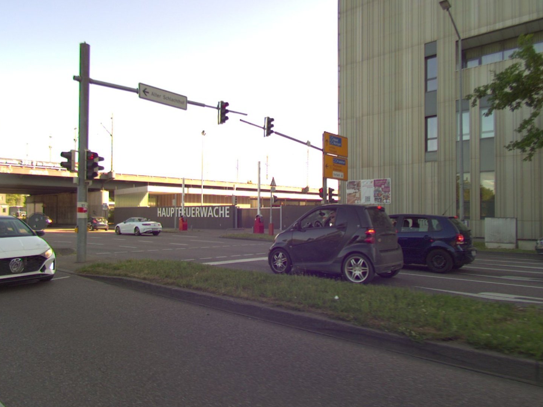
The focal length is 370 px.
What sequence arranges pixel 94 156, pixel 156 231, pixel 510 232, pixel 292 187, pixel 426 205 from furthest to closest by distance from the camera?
pixel 292 187
pixel 156 231
pixel 426 205
pixel 510 232
pixel 94 156

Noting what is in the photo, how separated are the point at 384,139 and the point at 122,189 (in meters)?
41.2

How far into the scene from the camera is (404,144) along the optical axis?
2615cm

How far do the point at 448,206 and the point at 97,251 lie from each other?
68.2 ft

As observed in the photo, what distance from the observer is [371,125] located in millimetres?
27724

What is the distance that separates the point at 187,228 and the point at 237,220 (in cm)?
493

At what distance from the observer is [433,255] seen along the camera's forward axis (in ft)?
30.4

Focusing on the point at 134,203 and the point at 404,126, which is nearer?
the point at 404,126

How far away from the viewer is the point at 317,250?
25.2 ft

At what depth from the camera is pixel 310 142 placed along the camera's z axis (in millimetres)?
20235

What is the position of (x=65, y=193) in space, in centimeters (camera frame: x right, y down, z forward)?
(-3356, -162, 5926)

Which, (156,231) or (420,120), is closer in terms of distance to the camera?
(420,120)

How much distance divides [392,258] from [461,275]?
7.42 feet

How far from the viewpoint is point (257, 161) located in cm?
2888

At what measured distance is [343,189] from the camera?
95.1ft

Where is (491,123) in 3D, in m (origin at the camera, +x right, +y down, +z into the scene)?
(13.34, -4.75, 23.43)

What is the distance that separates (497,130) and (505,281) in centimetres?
1828

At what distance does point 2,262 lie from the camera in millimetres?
7419

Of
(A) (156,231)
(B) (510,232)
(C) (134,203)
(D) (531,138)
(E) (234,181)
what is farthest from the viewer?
(E) (234,181)

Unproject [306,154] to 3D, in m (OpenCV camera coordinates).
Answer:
(2.01, -2.79, 21.86)

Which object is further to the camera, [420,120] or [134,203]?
[134,203]

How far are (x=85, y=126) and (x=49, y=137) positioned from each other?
2497 inches

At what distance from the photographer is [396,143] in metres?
26.5
